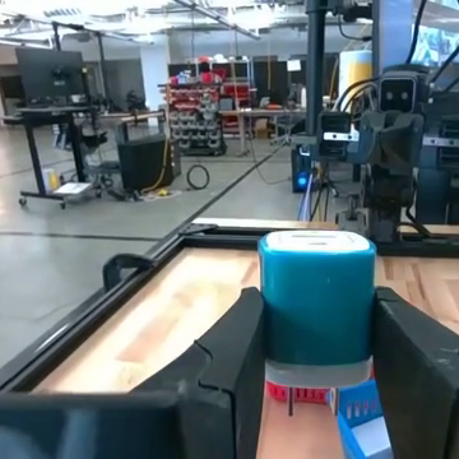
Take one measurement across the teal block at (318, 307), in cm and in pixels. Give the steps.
Real size ≈ 3.8 cm
Edge pixels: (316, 231), (321, 386)
Size in the image = √((321 - 316)² + (386 - 231)²) = 155 px
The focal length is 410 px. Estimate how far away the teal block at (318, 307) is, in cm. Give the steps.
Distance = focal length × real size / size in the image = 410 × 3.8 / 155 = 10.1 cm
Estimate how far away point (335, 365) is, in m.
0.10
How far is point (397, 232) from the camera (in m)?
0.71
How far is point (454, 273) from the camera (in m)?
0.63
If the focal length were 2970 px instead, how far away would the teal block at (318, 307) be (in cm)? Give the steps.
Distance = focal length × real size / size in the image = 2970 × 3.8 / 155 = 72.8 cm
